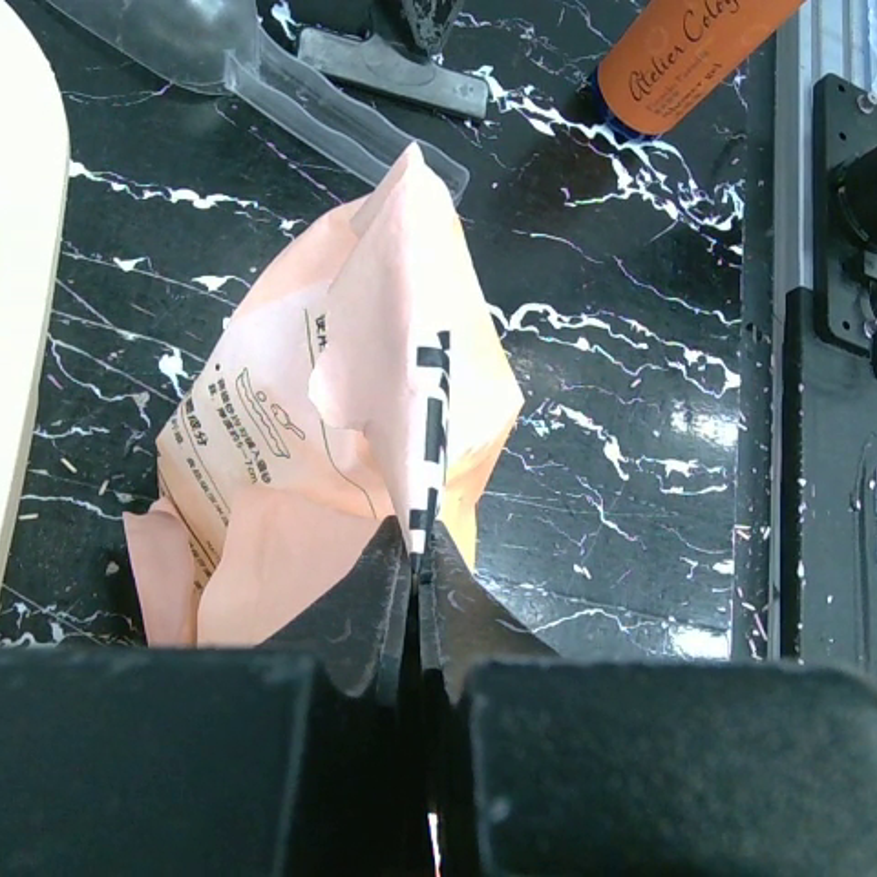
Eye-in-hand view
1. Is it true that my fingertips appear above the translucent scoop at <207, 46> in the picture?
No.
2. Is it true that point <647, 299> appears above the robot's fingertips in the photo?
Yes.
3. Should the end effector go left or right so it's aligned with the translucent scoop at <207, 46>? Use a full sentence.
From the hand's current position, the translucent scoop at <207, 46> is to the left.
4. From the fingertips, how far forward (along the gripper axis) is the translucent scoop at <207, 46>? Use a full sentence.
Along the tool axis, the translucent scoop at <207, 46> sits beyond the tool tip by 0.242 meters.
